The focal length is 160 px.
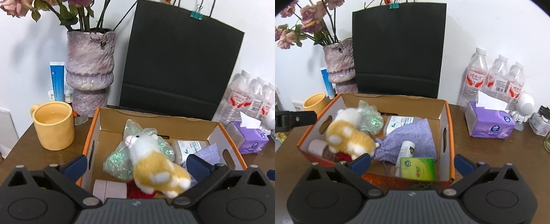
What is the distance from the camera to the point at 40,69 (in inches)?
19.22

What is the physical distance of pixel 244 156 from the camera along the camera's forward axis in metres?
0.40

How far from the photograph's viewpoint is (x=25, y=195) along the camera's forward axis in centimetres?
5.0

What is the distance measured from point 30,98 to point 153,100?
0.53 m

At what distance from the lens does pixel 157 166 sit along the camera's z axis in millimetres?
216

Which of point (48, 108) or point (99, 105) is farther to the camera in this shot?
point (99, 105)

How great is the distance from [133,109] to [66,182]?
33.3 cm

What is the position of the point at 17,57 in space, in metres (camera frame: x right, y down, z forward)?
(-0.477, -0.225, 0.459)

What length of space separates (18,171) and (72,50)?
0.33 meters

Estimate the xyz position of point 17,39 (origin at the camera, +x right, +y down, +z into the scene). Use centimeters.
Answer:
(-46.3, -28.6, 42.0)

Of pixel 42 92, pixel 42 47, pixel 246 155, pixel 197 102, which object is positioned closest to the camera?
pixel 197 102

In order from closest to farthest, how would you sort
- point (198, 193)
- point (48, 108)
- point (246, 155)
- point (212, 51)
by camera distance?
point (198, 193)
point (212, 51)
point (48, 108)
point (246, 155)

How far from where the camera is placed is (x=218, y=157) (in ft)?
1.06

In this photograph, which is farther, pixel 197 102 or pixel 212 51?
pixel 197 102

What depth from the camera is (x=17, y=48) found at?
0.44m

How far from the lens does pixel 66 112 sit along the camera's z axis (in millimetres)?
348

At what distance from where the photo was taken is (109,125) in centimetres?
39.1

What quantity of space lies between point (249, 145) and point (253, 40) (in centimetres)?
34.3

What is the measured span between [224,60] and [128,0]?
0.30 m

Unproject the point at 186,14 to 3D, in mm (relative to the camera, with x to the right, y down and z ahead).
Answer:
(104, -209, 275)

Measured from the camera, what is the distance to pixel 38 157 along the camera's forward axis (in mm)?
292

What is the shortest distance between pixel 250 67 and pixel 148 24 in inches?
15.38

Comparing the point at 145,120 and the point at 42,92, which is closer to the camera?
the point at 145,120
